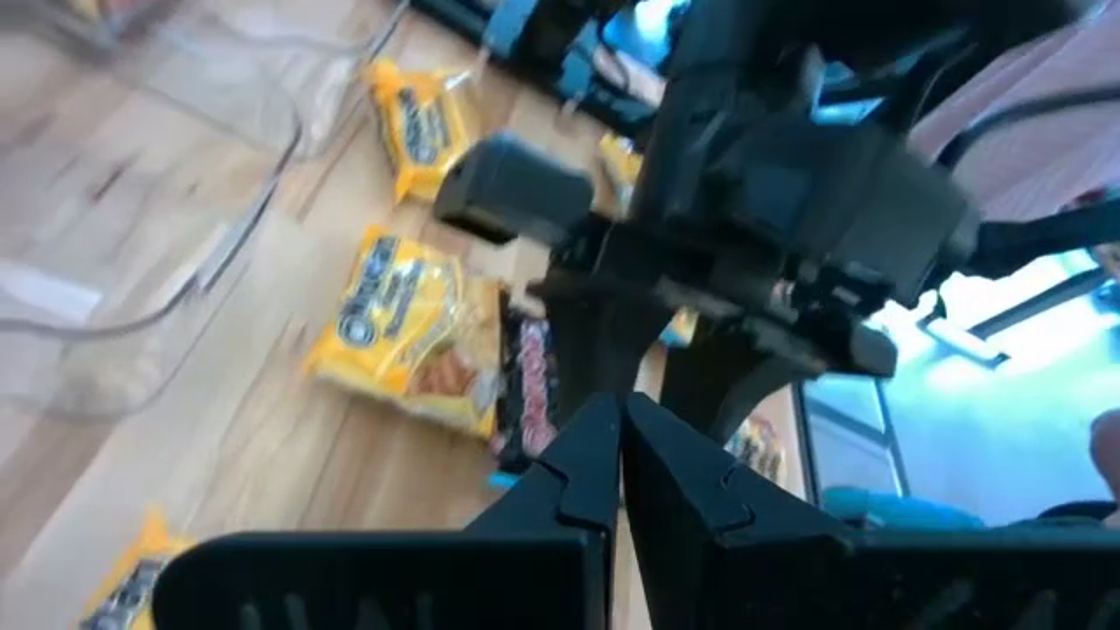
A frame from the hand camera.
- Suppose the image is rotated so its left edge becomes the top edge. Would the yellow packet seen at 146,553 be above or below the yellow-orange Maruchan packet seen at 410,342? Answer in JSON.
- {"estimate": "above"}
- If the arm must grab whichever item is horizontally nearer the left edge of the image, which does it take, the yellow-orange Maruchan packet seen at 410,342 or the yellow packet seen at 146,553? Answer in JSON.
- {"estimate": "the yellow packet"}
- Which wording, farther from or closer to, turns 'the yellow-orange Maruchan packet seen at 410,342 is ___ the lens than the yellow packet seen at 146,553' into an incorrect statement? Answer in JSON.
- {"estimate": "closer to"}
